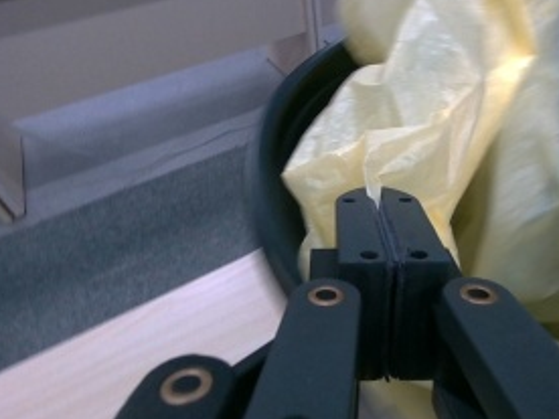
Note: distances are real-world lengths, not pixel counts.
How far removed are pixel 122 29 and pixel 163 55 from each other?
0.143 metres

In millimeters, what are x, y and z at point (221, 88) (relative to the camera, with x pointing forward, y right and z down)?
(2069, -258, -562)

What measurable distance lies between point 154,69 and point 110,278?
2.250 feet

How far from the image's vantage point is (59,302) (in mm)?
1317

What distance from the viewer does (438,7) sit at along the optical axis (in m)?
0.179

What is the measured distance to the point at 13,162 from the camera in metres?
1.746

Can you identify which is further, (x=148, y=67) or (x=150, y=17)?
(x=148, y=67)

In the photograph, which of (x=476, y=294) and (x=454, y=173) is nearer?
(x=476, y=294)

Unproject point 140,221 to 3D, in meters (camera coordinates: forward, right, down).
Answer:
(1.505, -0.443, 0.039)

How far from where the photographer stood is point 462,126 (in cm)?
15.2

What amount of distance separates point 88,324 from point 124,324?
88.6 cm

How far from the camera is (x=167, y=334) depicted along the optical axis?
44.1 centimetres

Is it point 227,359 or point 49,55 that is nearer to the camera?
point 227,359

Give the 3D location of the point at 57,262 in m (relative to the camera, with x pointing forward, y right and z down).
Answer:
(1.432, -0.661, 0.158)

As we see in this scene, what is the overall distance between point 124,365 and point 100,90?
1.254m

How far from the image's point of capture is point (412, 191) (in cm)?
13.6

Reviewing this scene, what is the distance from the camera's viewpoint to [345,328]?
0.064 meters

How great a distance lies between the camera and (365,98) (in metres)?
0.163

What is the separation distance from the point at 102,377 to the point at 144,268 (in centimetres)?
96.2

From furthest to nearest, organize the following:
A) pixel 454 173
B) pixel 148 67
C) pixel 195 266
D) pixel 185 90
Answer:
pixel 185 90 > pixel 148 67 > pixel 195 266 > pixel 454 173

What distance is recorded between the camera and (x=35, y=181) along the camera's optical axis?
1.751 metres

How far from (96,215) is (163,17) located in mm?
682

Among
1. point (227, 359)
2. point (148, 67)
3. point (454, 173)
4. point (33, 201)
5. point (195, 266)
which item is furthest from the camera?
point (33, 201)
